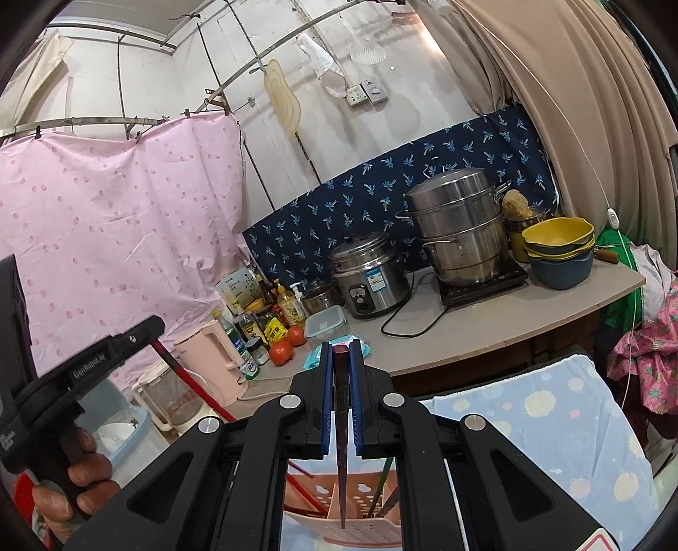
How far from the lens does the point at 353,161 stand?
109.6 cm

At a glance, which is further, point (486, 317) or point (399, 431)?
point (486, 317)

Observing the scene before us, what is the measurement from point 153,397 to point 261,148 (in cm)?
119.8

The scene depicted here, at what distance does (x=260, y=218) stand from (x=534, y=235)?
4.050 ft

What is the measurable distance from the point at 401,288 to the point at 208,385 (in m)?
0.708

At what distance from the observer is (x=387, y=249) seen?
2.904 feet

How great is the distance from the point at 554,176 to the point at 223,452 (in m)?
1.149

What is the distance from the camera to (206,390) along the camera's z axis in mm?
648

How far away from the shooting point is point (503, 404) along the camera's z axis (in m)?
0.376

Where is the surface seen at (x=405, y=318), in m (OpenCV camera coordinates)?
(0.205, 0.105, 0.817)

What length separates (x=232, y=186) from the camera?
1.154m

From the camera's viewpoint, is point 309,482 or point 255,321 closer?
point 309,482

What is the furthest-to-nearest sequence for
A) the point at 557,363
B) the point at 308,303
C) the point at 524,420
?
the point at 308,303
the point at 557,363
the point at 524,420

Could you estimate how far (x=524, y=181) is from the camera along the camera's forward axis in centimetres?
75.8

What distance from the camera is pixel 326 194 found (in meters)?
1.073

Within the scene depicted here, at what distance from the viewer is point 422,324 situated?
73.4 centimetres

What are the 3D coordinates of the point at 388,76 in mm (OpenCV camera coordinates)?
(217, -947, 898)
